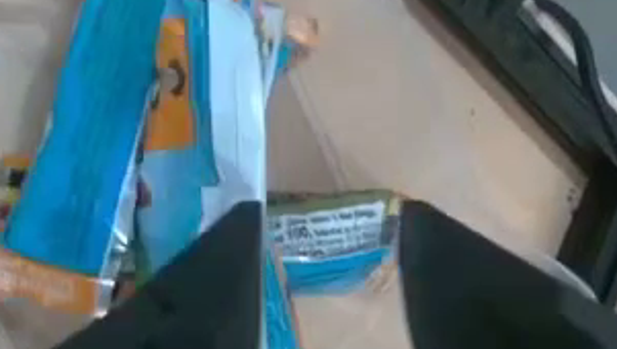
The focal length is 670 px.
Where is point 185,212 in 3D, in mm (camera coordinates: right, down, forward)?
(-28, 8, 150)

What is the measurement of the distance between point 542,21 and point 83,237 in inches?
7.93

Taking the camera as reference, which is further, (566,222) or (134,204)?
(566,222)

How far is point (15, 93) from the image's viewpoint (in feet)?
0.600

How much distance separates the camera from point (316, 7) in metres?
0.236

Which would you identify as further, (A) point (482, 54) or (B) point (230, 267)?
(A) point (482, 54)

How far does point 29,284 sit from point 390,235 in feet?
0.376

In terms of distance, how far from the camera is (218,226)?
95 mm

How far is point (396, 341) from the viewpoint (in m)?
0.251

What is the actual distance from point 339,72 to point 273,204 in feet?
0.191

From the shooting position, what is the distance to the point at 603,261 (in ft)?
0.962

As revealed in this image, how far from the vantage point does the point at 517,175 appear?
287 millimetres

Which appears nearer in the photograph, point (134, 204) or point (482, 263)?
point (482, 263)

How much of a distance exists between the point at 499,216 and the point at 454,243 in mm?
199

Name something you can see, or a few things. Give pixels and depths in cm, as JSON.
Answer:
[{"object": "blue-and-white bar", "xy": [224, 150], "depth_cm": 14.9}]

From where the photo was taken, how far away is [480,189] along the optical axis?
0.907 feet

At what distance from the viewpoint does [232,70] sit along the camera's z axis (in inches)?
6.05

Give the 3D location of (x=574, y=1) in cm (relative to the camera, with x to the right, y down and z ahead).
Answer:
(66.2, -43.4, 166.3)
